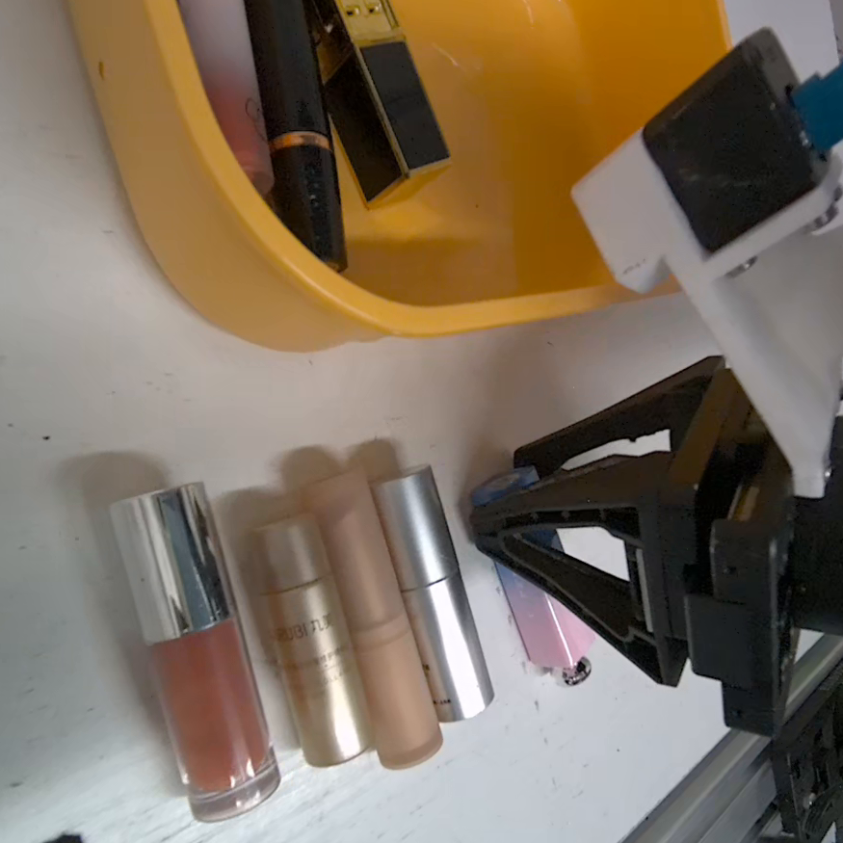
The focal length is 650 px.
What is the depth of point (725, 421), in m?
0.177
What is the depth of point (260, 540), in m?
0.175
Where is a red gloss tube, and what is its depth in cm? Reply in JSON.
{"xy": [204, 654], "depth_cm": 15.4}
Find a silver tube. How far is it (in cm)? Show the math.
Pixel: (434, 595)
Opposite edges: (399, 472), (468, 719)
Apparent span = √((468 - 399)² + (719 - 472)²) = 256 px
True span ≈ 7.6 cm
Distance = focal length × true span / apparent span = 650 × 7.6 / 256 = 19.3 cm
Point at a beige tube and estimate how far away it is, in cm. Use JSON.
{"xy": [378, 626], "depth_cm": 18.8}
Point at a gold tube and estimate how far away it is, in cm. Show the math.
Pixel: (309, 654)
Opposite edges: (278, 521), (342, 762)
Apparent span = √((342 - 278)² + (762 - 521)²) = 249 px
True span ≈ 6.4 cm
Distance = focal length × true span / apparent span = 650 × 6.4 / 249 = 16.7 cm
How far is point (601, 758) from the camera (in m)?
0.278
